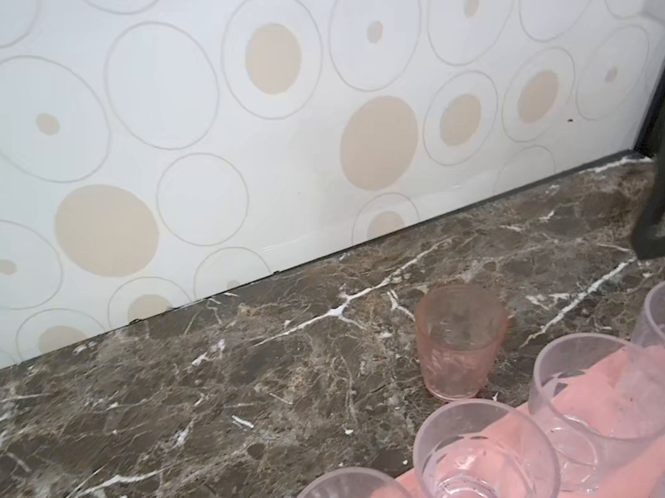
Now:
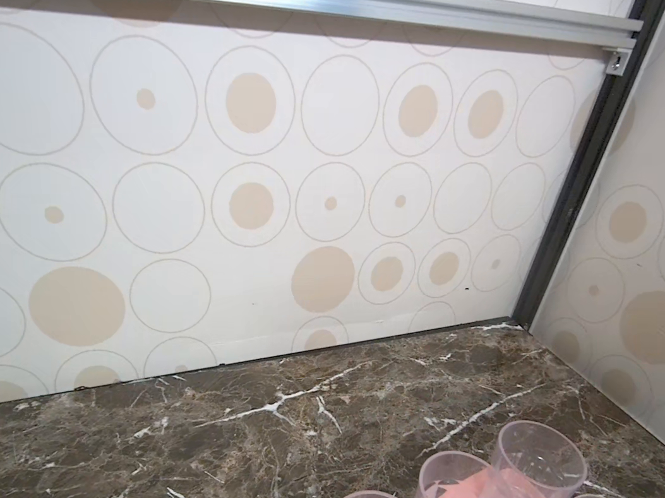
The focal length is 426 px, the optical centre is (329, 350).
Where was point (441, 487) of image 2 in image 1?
[561, 381]
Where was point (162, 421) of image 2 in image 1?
[219, 344]
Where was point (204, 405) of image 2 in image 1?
[261, 320]
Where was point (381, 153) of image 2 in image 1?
out of view
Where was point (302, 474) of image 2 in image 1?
[379, 384]
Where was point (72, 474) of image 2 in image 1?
[136, 413]
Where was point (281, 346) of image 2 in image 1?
[340, 240]
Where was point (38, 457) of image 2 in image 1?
[102, 399]
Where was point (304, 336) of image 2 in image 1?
[364, 222]
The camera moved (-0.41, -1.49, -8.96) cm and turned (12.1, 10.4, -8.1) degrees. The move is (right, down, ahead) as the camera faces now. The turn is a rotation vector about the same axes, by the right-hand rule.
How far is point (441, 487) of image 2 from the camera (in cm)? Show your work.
In image 1: (561, 381)
Lens distortion: small, but non-square pixels can throw off triangulation
Estimated depth ≈ 43.6 cm
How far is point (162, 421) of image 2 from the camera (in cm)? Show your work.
In image 1: (219, 344)
Lens distortion: small
Corrected for the turn = (219, 344) rotated by (-12.1, -10.4, 8.1) degrees = (124, 415)
Disparity in x = 124 − 162 = -38 px
Pixels from centre = 124 − 329 = -205 px
Depth = (focal length × move right − pixels from centre × move ahead) / disparity = (426 × (-0.41) − (-205) × (-8.96)) / (-38) = (-174.66 − 1836.8) / (-38) = -2011.46 / (-38) = 52.9 cm
